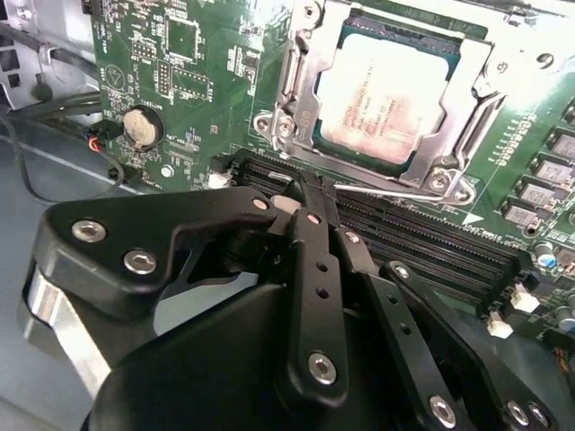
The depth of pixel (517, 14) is 4.5 in.
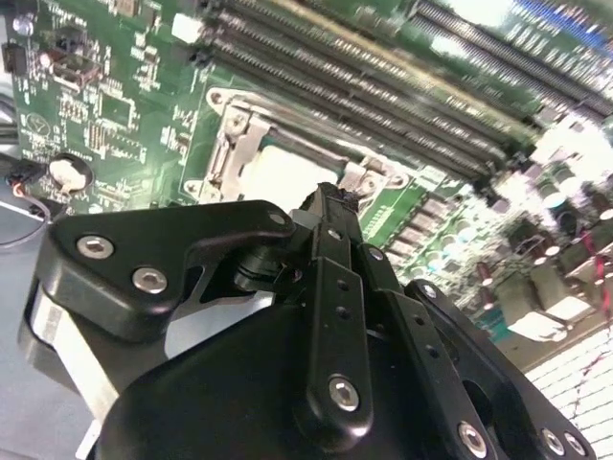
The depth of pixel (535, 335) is 8.0 in.
